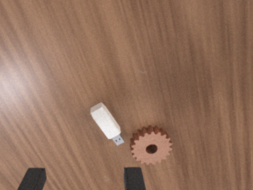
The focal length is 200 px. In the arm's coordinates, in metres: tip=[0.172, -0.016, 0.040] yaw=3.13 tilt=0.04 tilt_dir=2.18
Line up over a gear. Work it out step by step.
Gear: pixel (151, 150)
Going straight down, the gripper lands at: (89, 128)
Error right in the image ~ 0.062 m
Error up in the image ~ -0.023 m
Image right, in the arm's axes = (cos(yaw), sin(yaw)) = (cos(3.13), sin(3.13)) = (-1.000, 0.012)
Image up, in the arm's axes = (-sin(yaw), cos(yaw)) = (-0.012, -1.000)
Move = error right * image right + error up * image up = 0.062 * (-1.000, 0.012) + (-0.023) * (-0.012, -1.000) = (-0.062, 0.024) m
New position = tip + move = (0.172, -0.016) + (-0.062, 0.024) = (0.110, 0.008) m
Length of the move = sqrt((-0.062)**2 + 0.024**2) = 0.066 m
Lined up to begin with (within 0.02 m)? 0.066 >= 0.02, so no
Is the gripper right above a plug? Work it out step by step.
Plug: pixel (106, 123)
Going straight down, the gripper lands at: (89, 128)
Error right in the image ~ 0.017 m
Error up in the image ~ 0.013 m
Image right, in the arm's axes = (cos(yaw), sin(yaw)) = (cos(3.13), sin(3.13)) = (-1.000, 0.012)
Image up, in the arm's axes = (-sin(yaw), cos(yaw)) = (-0.012, -1.000)
Move = error right * image right + error up * image up = 0.017 * (-1.000, 0.012) + 0.013 * (-0.012, -1.000) = (-0.017, -0.013) m
New position = tip + move = (0.172, -0.016) + (-0.017, -0.013) = (0.155, -0.029) m
Length of the move = sqrt((-0.017)**2 + (-0.013)**2) = 0.021 m
Lined up (within 0.02 m)? 0.021 >= 0.02, so no
